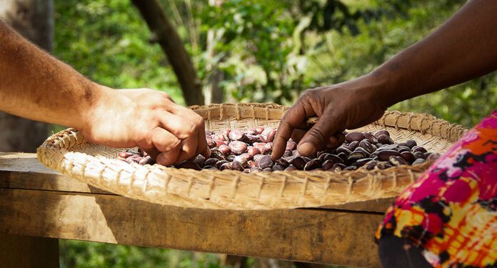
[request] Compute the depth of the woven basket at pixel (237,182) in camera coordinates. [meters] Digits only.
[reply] 1.08
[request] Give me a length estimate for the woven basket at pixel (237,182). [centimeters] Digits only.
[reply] 55
